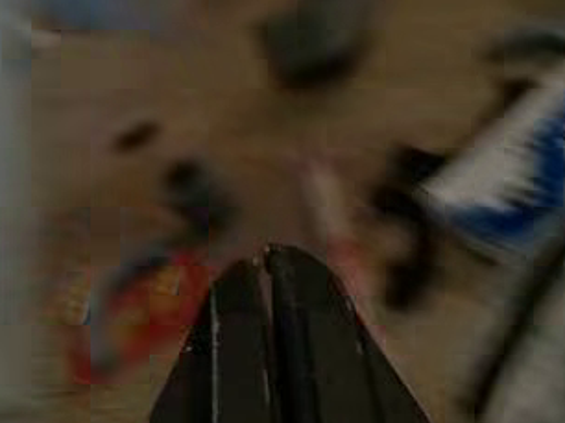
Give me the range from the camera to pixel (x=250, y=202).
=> Estimated at 33.7 centimetres.
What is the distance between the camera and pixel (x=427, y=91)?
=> The depth is 32.0 centimetres.
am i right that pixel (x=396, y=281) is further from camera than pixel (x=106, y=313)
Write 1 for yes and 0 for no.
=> 0
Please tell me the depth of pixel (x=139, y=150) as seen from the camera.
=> Pixel (x=139, y=150) sits about 43.1 centimetres away.
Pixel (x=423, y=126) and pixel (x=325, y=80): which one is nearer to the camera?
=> That would be pixel (x=423, y=126).
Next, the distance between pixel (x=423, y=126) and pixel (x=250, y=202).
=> They're about 8.4 centimetres apart.
